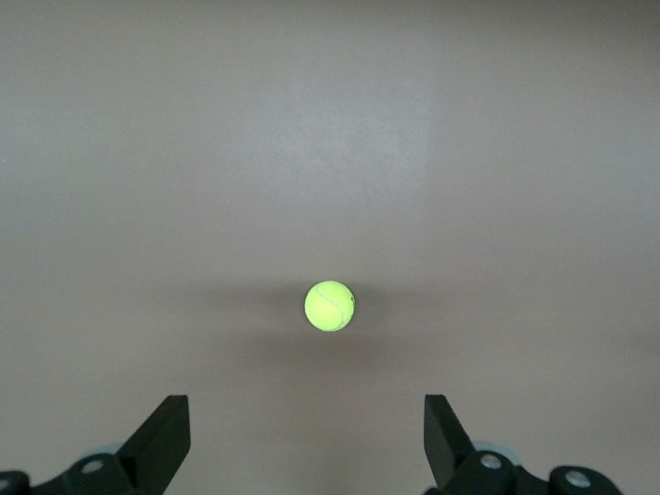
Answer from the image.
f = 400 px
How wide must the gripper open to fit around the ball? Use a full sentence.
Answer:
Width-wise, the ball comes in at 63 mm.
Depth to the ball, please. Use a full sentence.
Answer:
The distance from the camera to the ball is 479 mm.
